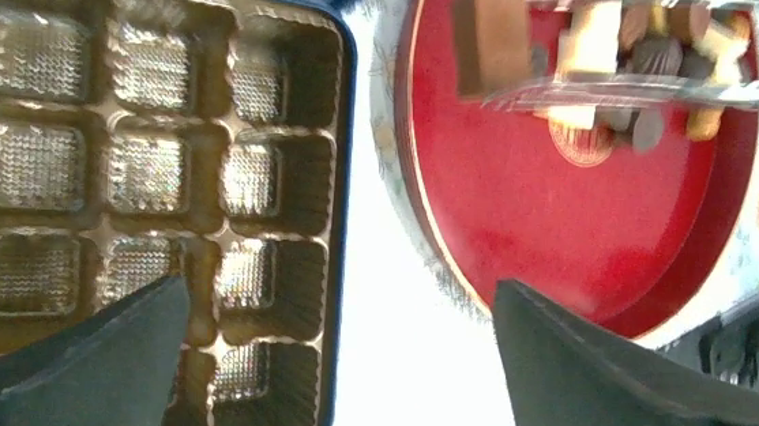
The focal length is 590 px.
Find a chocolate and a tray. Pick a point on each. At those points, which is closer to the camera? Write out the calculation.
Chocolate: at (657, 53), depth ≈ 35.3 cm
Tray: at (59, 135), depth ≈ 23.1 cm
Comparison: 23.1 < 35.3
Closer: tray
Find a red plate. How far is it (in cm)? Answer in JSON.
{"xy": [589, 219], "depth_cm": 37.8}
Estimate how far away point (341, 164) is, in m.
0.239
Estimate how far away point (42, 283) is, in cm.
23.3
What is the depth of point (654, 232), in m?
0.409
